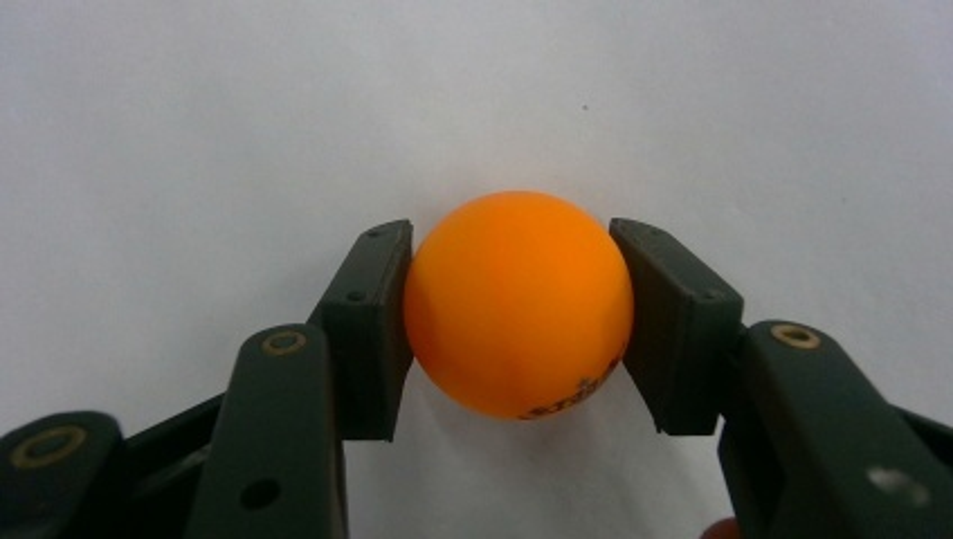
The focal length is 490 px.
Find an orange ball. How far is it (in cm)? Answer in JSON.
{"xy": [520, 304], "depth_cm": 7.5}
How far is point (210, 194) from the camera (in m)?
0.11
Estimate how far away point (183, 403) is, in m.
0.11
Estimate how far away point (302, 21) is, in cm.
11.0
